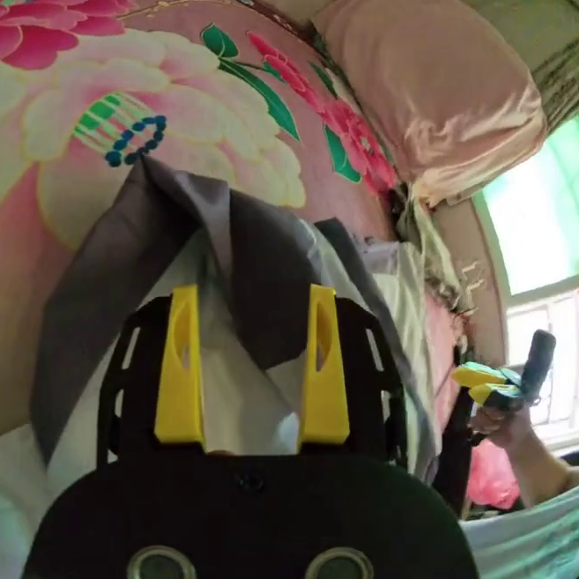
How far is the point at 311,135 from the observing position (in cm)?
47.1

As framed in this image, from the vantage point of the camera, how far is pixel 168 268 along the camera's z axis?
0.566ft

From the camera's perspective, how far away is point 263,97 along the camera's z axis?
15.39 inches

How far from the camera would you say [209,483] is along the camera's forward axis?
1.69 inches

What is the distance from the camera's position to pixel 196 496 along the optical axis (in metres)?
0.040

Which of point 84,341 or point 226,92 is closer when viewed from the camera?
point 84,341

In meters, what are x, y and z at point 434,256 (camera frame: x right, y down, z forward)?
(0.429, -0.096, 0.668)

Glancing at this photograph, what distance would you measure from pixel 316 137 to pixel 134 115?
1.284 ft

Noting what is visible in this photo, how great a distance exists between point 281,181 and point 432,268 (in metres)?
0.539

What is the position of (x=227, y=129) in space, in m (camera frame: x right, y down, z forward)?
(-0.079, -0.223, 0.297)

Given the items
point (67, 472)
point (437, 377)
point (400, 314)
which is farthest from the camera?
point (437, 377)

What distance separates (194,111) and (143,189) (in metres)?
0.193

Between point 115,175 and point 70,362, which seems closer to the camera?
point 70,362

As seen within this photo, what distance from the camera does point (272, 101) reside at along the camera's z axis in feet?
1.336

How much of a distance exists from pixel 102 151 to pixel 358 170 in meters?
0.584

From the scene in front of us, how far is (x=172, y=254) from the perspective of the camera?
0.172 metres

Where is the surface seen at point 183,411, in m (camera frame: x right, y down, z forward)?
(-0.030, 0.036, 0.063)

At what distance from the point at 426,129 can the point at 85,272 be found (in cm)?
116.8

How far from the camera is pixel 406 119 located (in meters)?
0.810

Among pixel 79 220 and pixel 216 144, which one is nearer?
pixel 79 220

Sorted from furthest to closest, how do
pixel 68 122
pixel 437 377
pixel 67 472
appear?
pixel 437 377 > pixel 68 122 > pixel 67 472

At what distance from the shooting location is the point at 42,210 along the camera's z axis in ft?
0.414

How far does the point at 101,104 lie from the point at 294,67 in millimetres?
657
